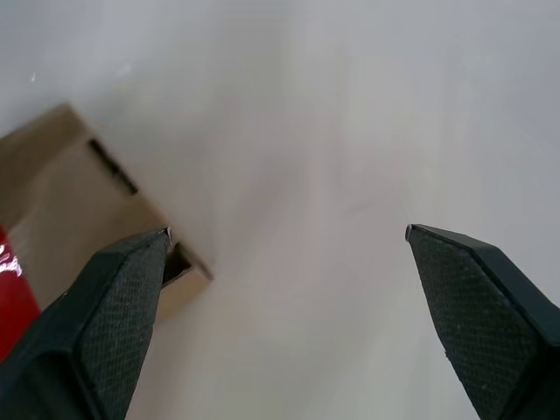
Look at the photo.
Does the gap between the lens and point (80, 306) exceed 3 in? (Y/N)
N.
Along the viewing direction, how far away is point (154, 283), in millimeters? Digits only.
89
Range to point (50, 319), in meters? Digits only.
0.059
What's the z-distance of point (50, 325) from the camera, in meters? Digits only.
0.058
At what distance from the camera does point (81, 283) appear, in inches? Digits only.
2.6
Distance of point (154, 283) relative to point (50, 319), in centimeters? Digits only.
3.1
